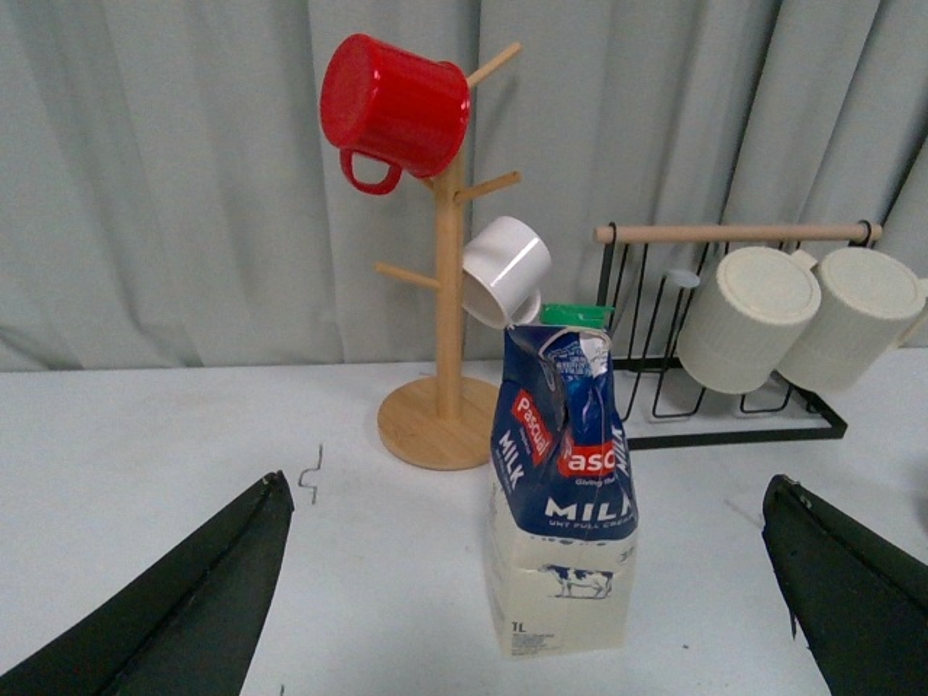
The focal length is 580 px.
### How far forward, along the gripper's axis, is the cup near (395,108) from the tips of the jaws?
28.5 centimeters ahead.

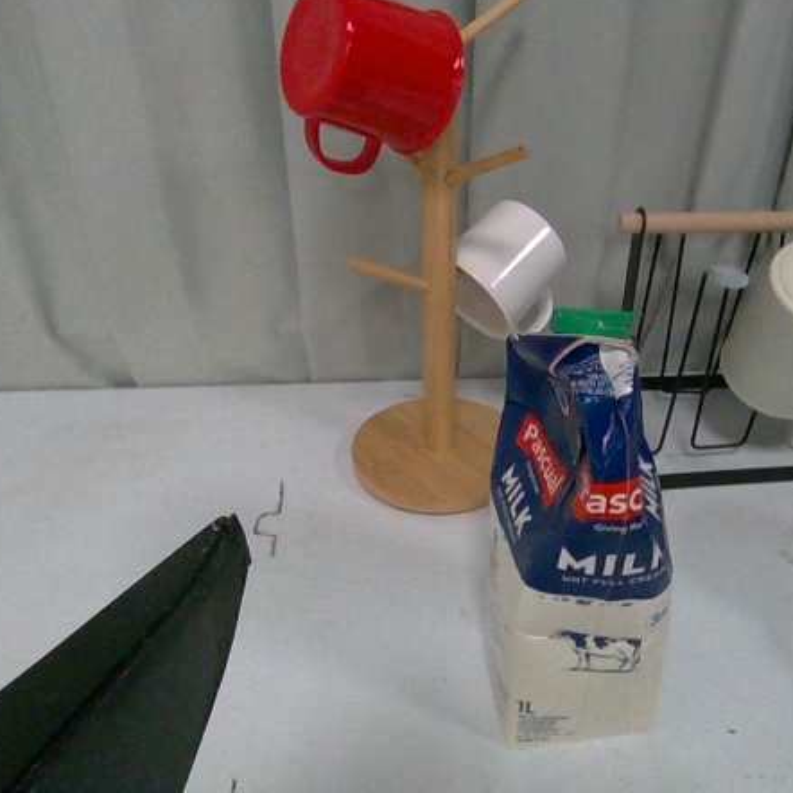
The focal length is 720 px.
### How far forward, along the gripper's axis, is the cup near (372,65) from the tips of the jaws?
28.6 centimeters ahead.

